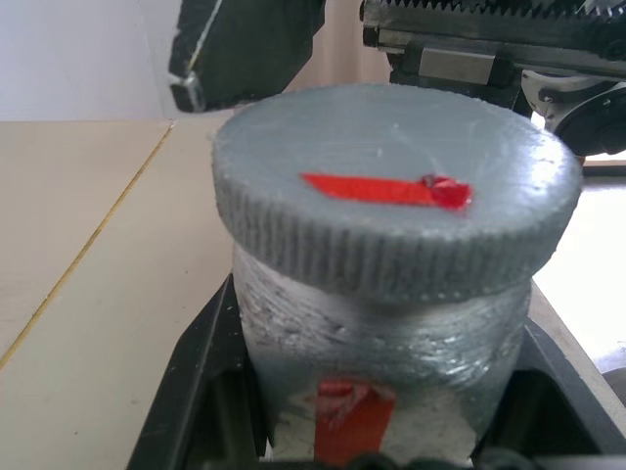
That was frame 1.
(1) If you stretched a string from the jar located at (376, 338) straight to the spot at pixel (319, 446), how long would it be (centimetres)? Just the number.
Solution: 2.3
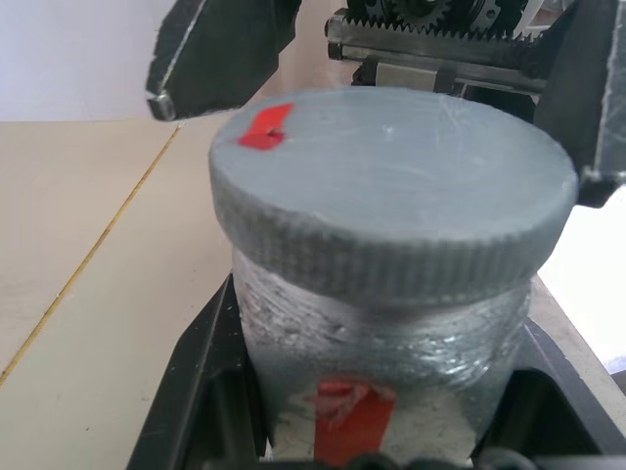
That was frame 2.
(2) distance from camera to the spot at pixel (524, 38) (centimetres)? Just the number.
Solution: 9.2
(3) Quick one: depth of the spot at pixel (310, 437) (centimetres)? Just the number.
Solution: 6.2
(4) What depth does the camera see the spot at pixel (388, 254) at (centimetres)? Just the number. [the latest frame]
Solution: 4.9
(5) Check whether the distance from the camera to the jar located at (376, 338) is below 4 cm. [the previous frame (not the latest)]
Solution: no
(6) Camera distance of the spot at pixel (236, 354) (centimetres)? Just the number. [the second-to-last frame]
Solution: 6.2
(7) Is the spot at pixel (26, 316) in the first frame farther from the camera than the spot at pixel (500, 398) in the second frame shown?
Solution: yes
